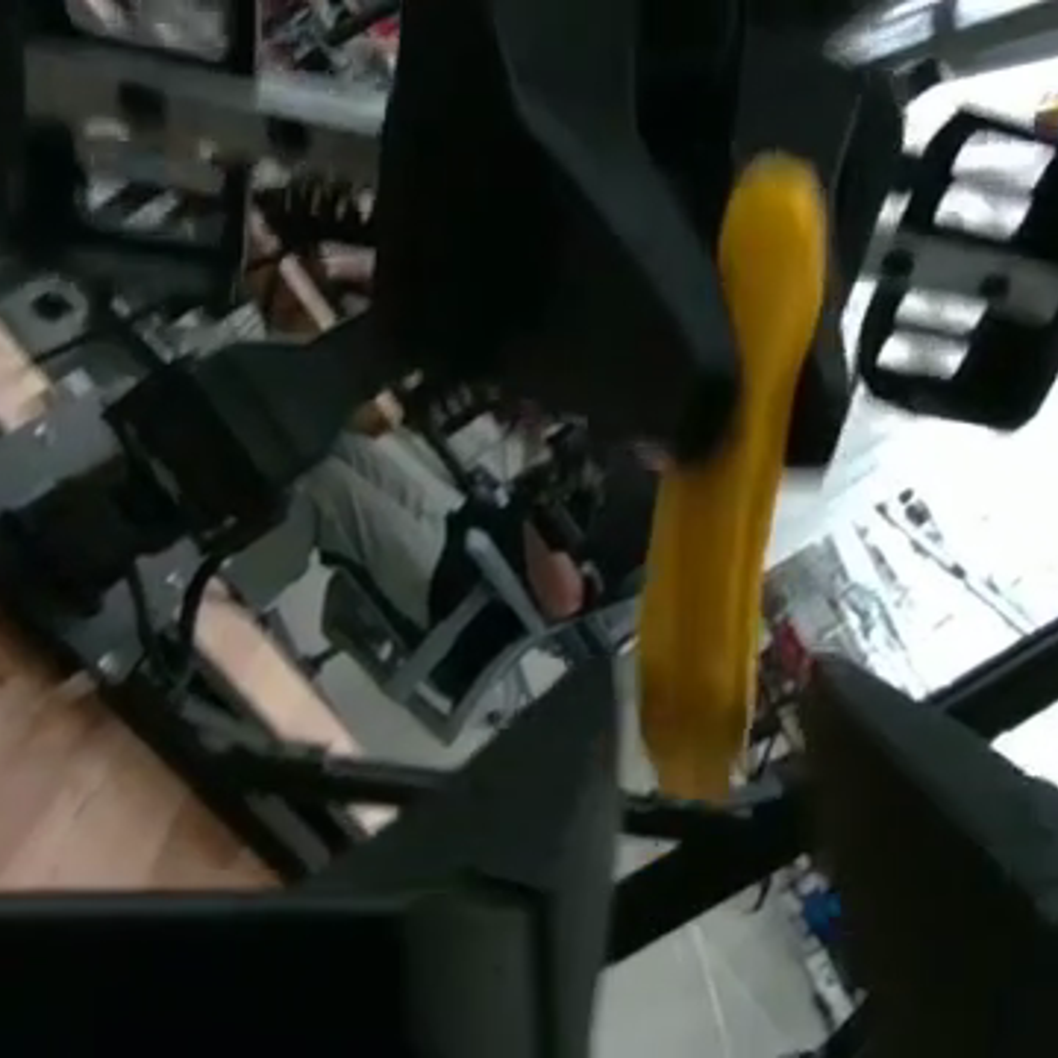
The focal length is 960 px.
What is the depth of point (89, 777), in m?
0.447
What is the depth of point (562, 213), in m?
0.124
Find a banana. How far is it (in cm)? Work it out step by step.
Pixel: (689, 733)
Edges: (667, 466), (777, 484)
Size in pixels = √((777 - 667)² + (484 - 466)²) = 111 px
Physical size ≈ 1.4 cm
Depth = focal length · physical size / size in pixels = 960 · 1.4 / 111 = 12.1 cm
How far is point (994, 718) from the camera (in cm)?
55.0
